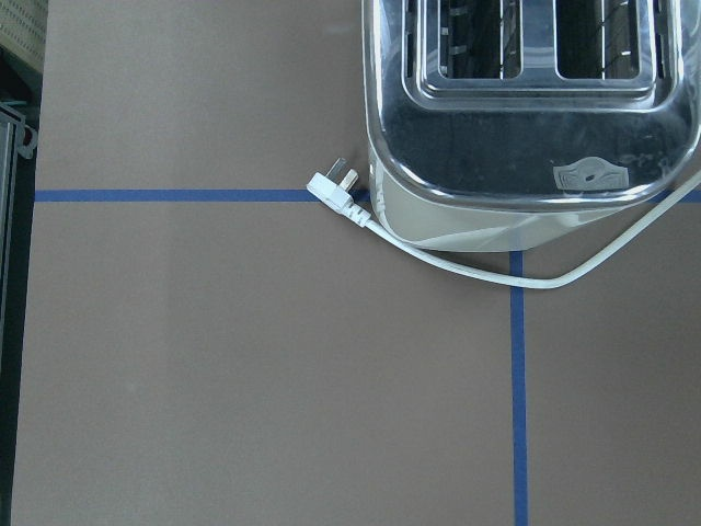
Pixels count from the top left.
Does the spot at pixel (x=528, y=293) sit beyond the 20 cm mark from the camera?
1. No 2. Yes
2
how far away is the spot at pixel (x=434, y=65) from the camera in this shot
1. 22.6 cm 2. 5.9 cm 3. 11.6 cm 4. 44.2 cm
1
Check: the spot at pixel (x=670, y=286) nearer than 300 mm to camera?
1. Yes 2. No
2
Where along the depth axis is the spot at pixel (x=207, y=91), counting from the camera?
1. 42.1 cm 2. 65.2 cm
1
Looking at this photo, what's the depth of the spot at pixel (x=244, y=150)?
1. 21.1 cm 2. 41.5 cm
2
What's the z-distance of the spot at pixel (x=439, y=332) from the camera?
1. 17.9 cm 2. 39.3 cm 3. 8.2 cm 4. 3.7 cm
2
